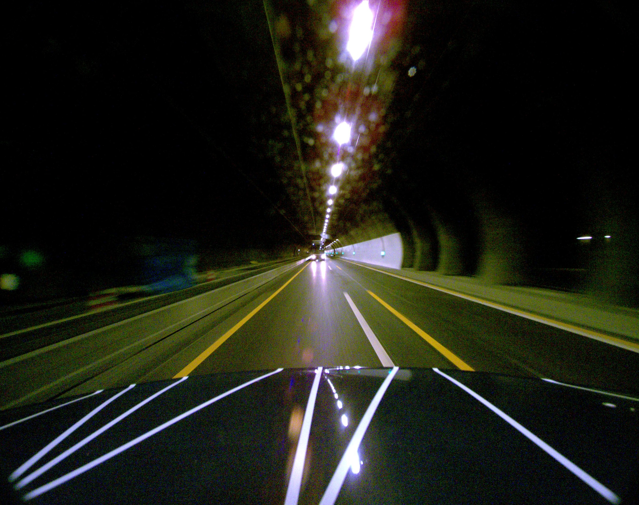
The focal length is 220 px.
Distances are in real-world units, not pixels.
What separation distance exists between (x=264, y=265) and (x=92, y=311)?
23.8m

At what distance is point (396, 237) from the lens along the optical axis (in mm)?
18800

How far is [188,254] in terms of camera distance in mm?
11029

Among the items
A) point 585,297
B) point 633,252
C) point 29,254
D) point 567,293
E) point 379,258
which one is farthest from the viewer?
point 379,258

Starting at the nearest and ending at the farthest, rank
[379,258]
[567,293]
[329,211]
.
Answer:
[567,293], [379,258], [329,211]

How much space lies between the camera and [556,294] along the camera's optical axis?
705cm

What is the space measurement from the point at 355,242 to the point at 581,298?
110 ft

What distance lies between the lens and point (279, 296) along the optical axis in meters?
8.84

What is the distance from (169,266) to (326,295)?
22.7 feet

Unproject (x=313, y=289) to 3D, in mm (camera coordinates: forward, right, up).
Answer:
(10295, -343, -1574)

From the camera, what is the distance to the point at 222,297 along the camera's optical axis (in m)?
6.69

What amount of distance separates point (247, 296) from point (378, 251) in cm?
1957

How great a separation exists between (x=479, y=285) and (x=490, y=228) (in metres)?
2.26

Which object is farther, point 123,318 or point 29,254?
point 29,254

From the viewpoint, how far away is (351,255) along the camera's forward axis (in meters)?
47.9

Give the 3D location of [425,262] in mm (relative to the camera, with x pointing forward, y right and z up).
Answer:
(14831, 6912, -527)

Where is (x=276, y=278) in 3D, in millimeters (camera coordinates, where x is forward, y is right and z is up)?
(14672, -2862, -1551)

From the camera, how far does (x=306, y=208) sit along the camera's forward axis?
24132 mm

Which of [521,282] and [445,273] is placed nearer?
[521,282]

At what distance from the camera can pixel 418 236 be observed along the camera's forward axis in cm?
1487

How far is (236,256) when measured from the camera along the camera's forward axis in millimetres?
27157

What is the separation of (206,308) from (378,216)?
1718cm

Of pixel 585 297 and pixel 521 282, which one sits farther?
pixel 521 282
